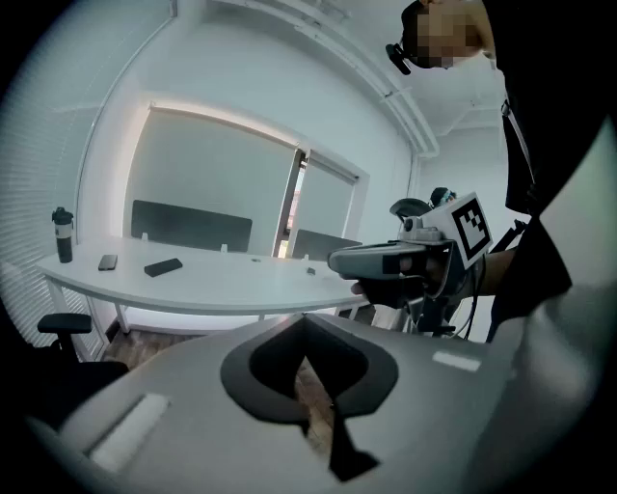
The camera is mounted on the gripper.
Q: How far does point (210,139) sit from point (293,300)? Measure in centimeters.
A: Around 126.4 centimeters.
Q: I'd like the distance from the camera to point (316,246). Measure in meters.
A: It's about 1.215 meters away.
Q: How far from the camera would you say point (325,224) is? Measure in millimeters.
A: 1484 millimeters or so.
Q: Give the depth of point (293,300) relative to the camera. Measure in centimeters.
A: I'd say 54.0 centimeters.
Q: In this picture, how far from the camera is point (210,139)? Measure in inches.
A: The camera is 32.9 inches from point (210,139).
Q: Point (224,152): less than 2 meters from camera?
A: yes
